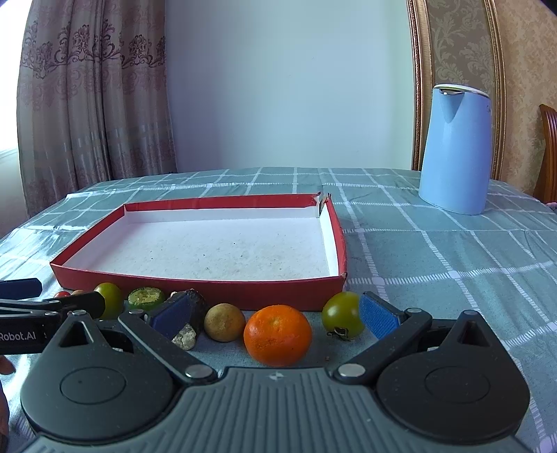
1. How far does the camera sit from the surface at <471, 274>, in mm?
228
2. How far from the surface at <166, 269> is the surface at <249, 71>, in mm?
1121
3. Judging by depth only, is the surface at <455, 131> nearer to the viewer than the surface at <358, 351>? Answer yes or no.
No
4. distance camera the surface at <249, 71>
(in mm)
1054
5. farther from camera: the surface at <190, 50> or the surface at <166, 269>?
surface at <190, 50>
